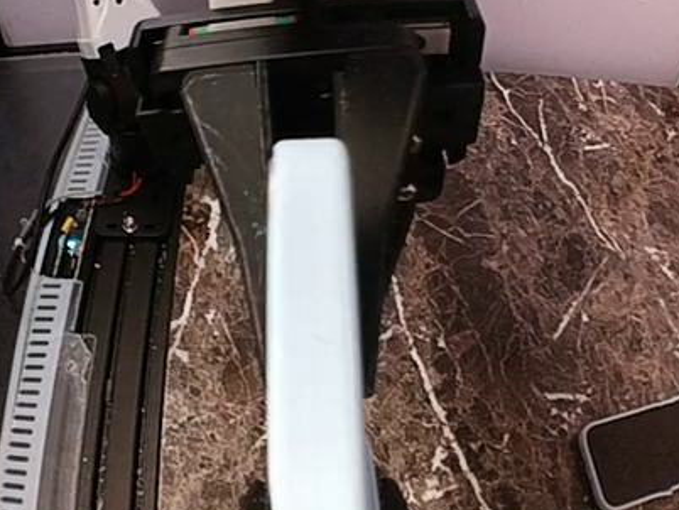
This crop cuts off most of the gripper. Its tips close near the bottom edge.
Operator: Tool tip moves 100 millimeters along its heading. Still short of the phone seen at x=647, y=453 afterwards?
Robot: Yep
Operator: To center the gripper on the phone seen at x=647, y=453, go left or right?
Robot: right
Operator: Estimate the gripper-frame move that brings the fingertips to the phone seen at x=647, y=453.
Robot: 257 millimeters right / 251 millimeters down / 202 millimeters forward
